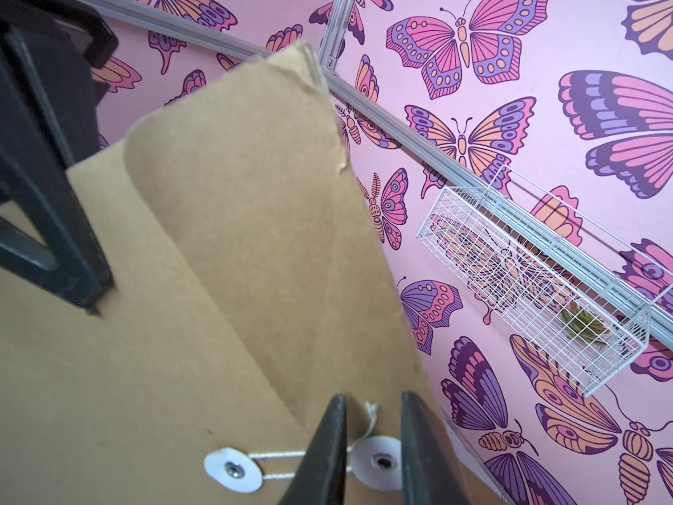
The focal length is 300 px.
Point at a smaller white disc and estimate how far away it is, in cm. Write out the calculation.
Position in the image: (230, 466)
Opposite edges: (210, 453), (258, 487)
Apparent size = √((258 - 210)² + (487 - 453)²) = 59 px
Physical size ≈ 2.2 cm
Distance = focal length · physical size / apparent size = 300 · 2.2 / 59 = 11.2 cm
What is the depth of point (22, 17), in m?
0.10
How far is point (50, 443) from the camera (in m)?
0.14
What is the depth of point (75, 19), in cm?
12.3
